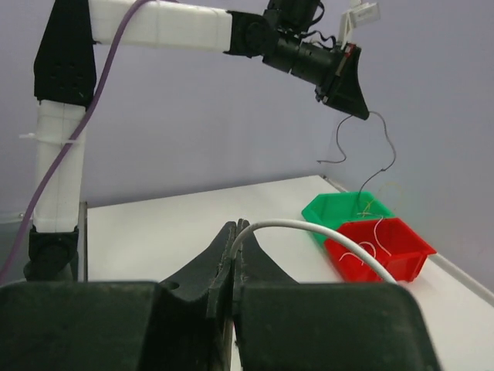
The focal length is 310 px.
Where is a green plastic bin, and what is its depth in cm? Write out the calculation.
Location: (329, 210)
Edge pixels: (302, 213), (386, 208)
Span in the image = sqrt((386 - 302)^2 + (213 - 208)^2) = 84 px
Real span: about 19.5 cm
Distance from the camera = focal length * real span / span in the image = 310 * 19.5 / 84 = 72.0 cm
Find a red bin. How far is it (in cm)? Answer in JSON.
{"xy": [407, 260], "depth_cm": 58.6}
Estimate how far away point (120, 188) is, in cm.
78.7
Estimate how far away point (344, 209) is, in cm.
78.5
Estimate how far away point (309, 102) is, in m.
0.912
